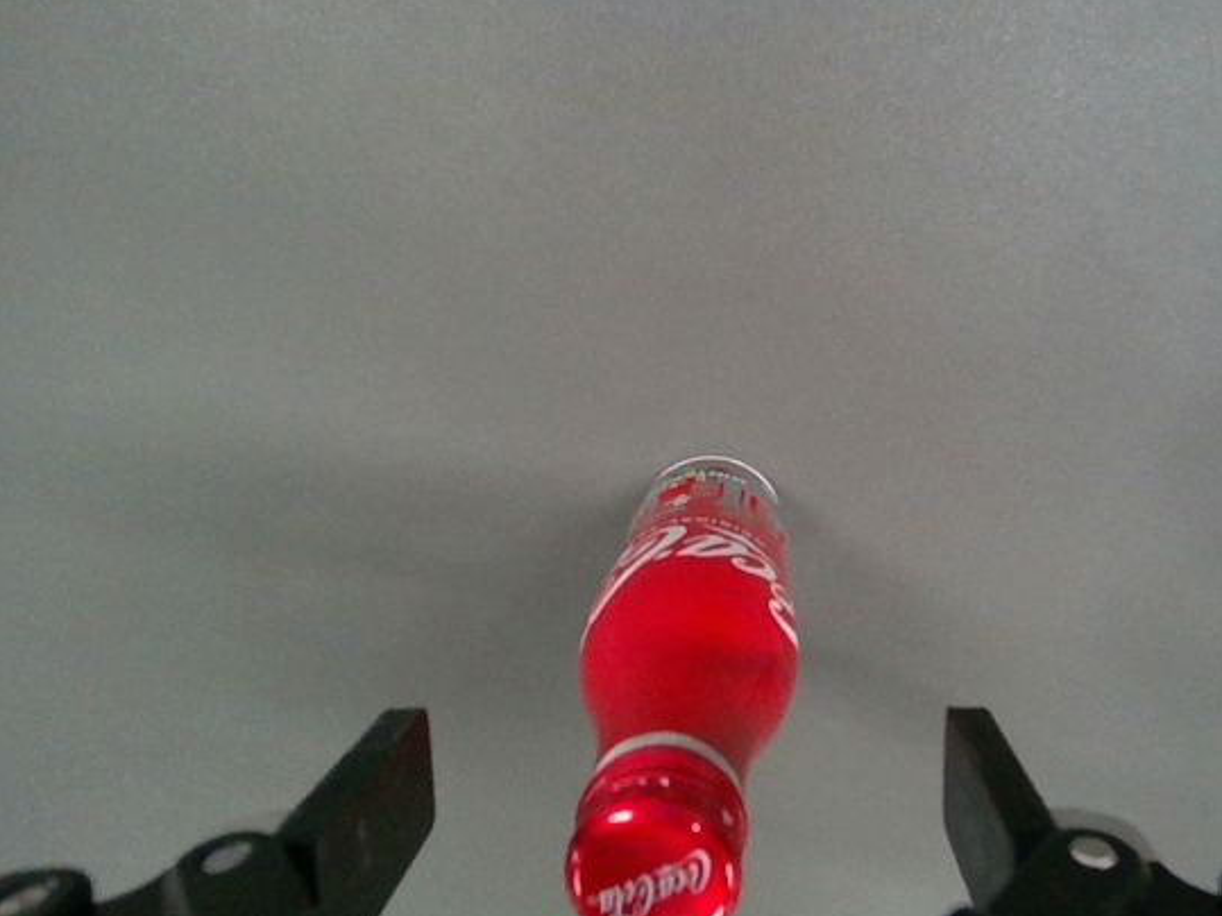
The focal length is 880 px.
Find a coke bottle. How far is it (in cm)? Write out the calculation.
Position in the image: (690, 645)
Edges: (584, 698), (784, 711)
Apparent size = sqrt((784 - 584)^2 + (711 - 698)^2) = 200 px
Real size ≈ 4.4 cm
Depth = focal length * real size / apparent size = 880 * 4.4 / 200 = 19.4 cm
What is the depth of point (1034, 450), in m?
0.31
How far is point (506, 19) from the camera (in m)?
0.28
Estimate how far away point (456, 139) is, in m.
0.29
